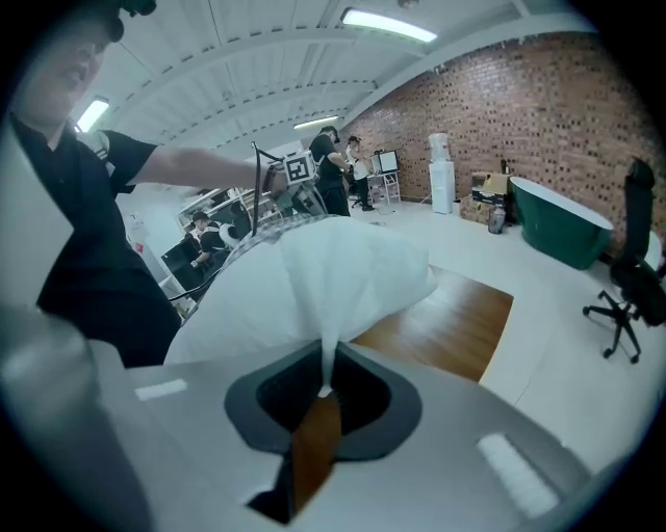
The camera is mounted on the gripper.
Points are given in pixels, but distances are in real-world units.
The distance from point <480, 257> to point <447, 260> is 35 cm.
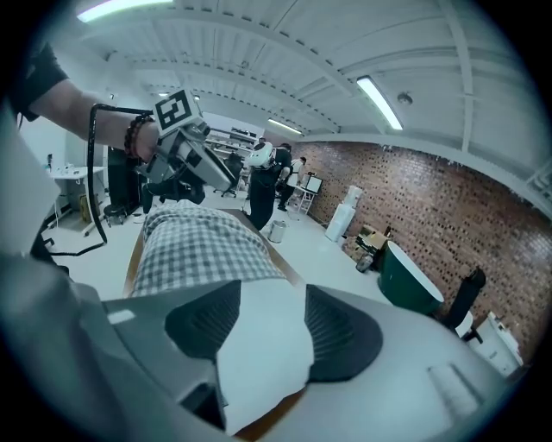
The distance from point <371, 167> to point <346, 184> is 72 cm.
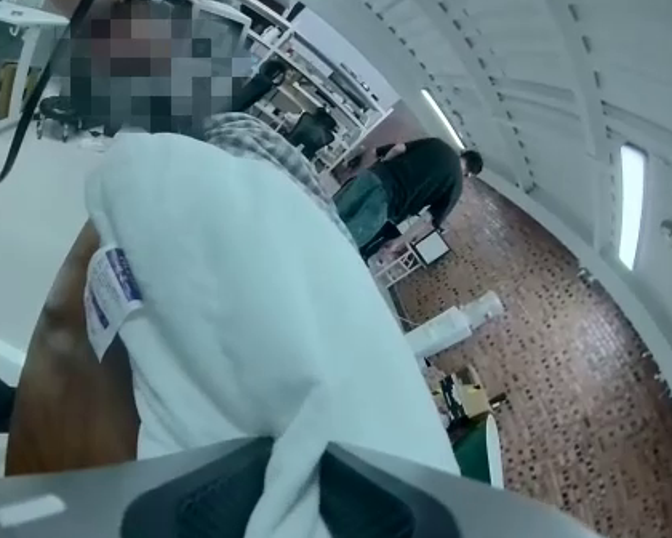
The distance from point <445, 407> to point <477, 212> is 298 cm.
